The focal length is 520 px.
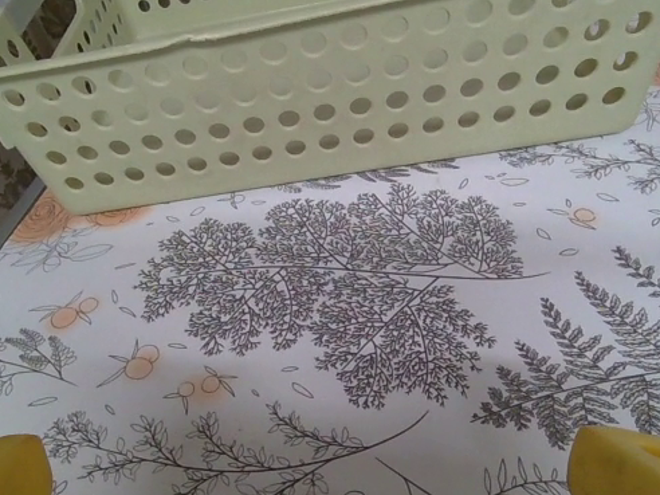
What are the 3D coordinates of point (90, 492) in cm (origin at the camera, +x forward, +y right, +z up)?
(16.0, -7.7, -7.9)

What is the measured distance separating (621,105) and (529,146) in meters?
0.04

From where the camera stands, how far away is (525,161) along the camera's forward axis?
0.785 ft

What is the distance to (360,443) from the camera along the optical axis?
16.2cm

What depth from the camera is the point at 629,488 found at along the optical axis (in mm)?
79

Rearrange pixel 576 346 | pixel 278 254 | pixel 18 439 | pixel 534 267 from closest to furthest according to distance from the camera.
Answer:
pixel 18 439 → pixel 576 346 → pixel 534 267 → pixel 278 254

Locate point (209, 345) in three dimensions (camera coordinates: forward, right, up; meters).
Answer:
(0.193, -0.045, -0.037)

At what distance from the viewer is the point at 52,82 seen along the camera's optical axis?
0.19 metres

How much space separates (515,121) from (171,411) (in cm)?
18.2

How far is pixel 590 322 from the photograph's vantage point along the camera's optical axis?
181 mm

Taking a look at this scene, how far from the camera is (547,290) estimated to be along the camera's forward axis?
19.2cm

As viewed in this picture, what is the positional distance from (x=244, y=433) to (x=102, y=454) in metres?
0.05

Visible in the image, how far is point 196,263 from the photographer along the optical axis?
22.3 cm

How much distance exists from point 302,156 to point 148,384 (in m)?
0.12

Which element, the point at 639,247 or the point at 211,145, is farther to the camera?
the point at 211,145

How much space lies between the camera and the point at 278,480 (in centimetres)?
15.7

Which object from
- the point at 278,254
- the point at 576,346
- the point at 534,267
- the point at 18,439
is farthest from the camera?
the point at 278,254

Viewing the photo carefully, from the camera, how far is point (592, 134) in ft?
0.78

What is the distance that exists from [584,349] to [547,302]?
2.1 centimetres

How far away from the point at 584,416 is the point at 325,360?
0.270ft

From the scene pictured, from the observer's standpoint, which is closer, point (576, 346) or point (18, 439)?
point (18, 439)

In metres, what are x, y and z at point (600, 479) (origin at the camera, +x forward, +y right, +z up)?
(0.087, 0.044, -0.038)

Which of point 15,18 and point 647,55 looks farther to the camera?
point 15,18
